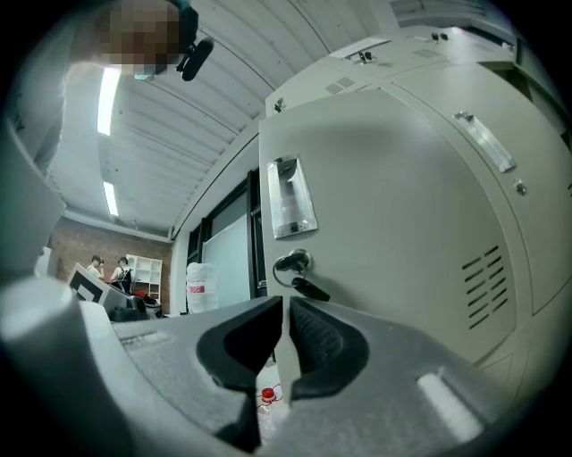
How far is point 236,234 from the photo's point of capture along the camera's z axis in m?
1.758

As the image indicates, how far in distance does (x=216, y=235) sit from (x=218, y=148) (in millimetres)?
1411

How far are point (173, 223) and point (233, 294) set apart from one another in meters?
3.165

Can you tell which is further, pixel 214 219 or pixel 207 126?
pixel 214 219

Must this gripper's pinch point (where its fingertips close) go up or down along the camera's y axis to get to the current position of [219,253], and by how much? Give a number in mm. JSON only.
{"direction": "down", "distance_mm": 345}

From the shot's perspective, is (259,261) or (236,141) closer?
(259,261)

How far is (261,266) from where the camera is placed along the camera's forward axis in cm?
126.2

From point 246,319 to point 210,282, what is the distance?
1.247 metres

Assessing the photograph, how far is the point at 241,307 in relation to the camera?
8.0 centimetres

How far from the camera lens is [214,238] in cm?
225.9

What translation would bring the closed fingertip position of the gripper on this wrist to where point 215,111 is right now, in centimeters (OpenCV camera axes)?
(-83.8, -144.0, 106.1)

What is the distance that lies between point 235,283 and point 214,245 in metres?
1.033

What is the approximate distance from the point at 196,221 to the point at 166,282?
6.649 feet

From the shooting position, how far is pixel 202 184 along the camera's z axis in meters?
2.090

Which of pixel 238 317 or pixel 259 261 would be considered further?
pixel 259 261

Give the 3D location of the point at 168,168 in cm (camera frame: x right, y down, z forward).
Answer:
(-193.7, -98.6, 165.2)

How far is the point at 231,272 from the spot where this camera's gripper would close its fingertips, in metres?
1.768

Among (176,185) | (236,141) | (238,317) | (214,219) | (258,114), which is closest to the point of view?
(238,317)

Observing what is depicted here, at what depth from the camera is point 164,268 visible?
2.915 m

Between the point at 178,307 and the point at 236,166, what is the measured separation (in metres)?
3.201

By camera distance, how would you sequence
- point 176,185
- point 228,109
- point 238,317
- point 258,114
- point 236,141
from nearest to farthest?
point 238,317, point 228,109, point 258,114, point 236,141, point 176,185

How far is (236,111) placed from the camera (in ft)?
4.055

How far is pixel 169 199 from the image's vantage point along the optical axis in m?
2.279

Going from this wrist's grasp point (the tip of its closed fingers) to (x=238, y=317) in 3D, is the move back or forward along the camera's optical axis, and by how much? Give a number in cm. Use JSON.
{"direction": "back", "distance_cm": 4.2}

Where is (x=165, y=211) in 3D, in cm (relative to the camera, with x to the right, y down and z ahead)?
(-293.8, -42.7, 257.9)

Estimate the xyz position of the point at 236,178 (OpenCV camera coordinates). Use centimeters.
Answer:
(-77.0, -76.2, 187.7)

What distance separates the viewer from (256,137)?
1.391 metres
